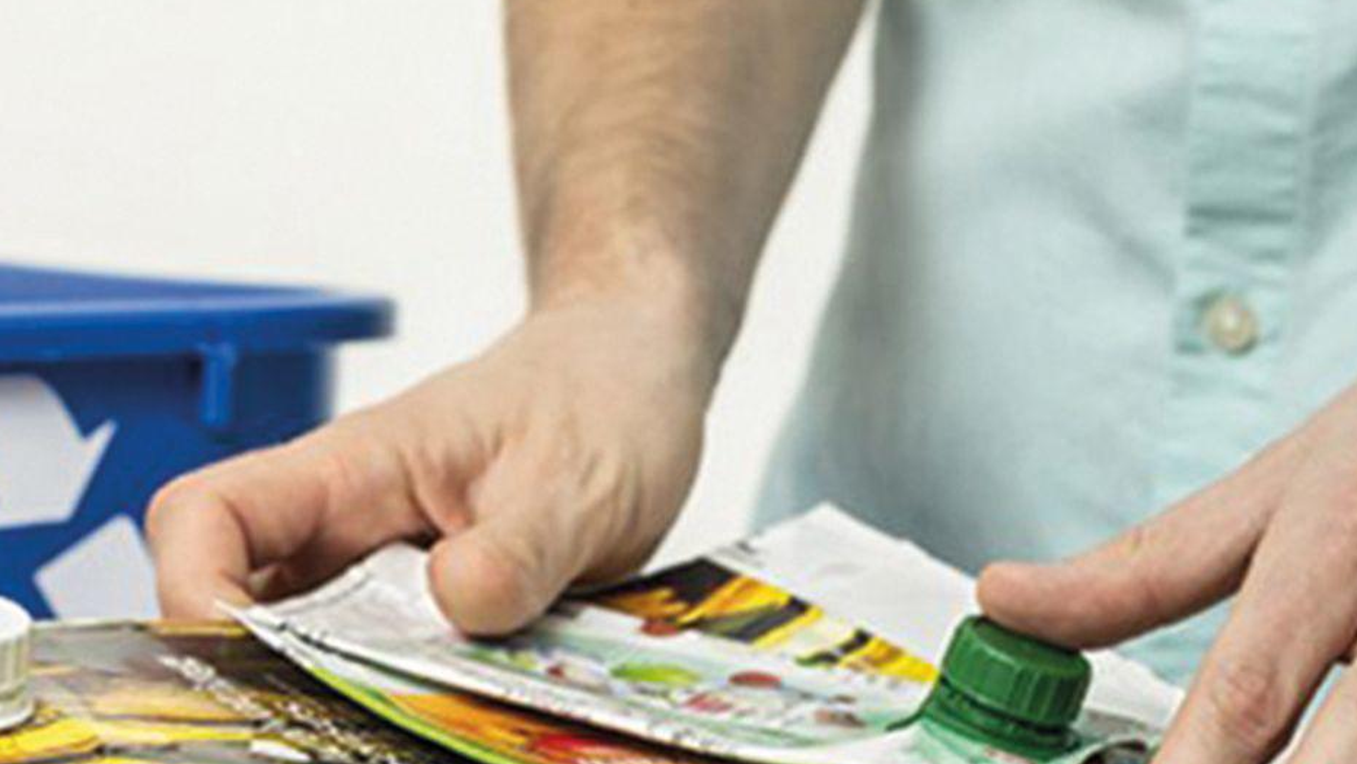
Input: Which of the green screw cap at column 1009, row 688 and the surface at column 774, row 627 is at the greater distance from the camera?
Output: surface at column 774, row 627
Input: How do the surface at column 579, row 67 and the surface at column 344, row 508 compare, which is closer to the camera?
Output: surface at column 344, row 508
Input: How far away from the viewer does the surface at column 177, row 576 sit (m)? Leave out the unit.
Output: 1.020
